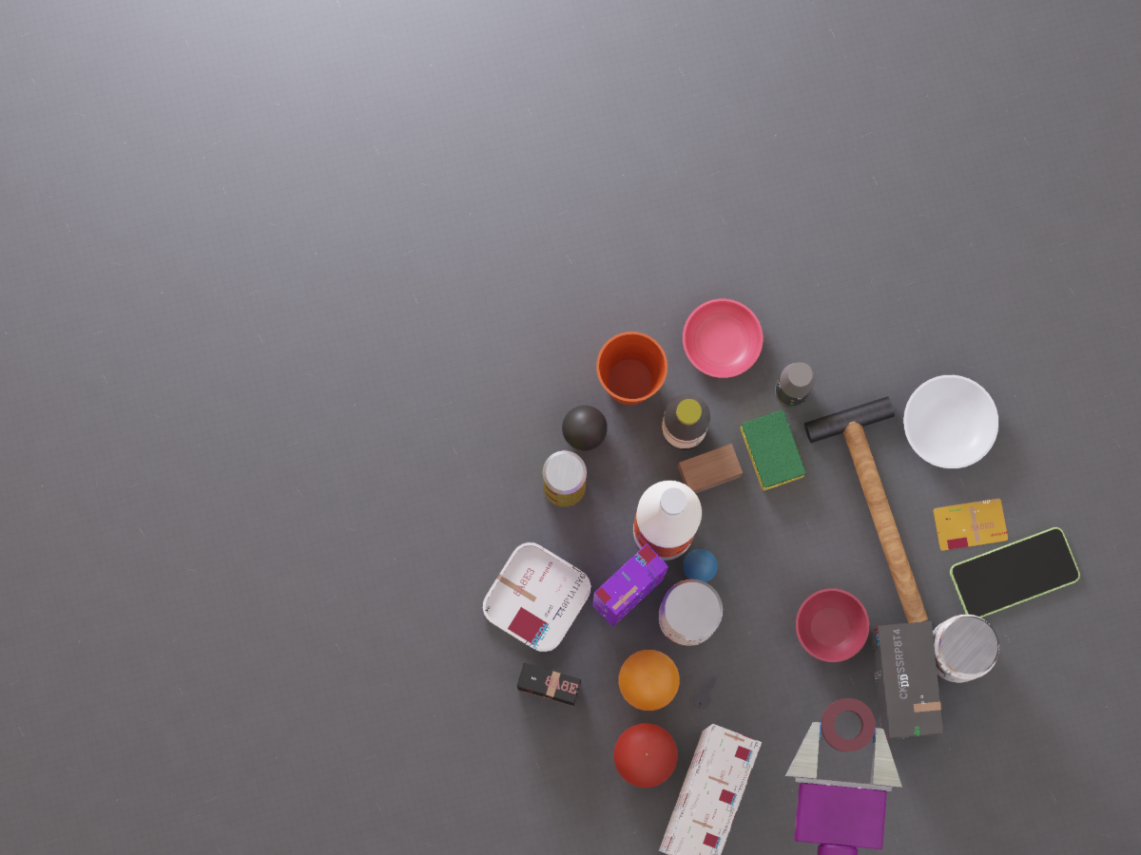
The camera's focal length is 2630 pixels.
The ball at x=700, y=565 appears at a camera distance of 3.2m.
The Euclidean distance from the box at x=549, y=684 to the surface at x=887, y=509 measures 0.5m.
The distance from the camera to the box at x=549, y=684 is 3.2m.
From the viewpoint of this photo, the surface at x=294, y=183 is 3.4m away.
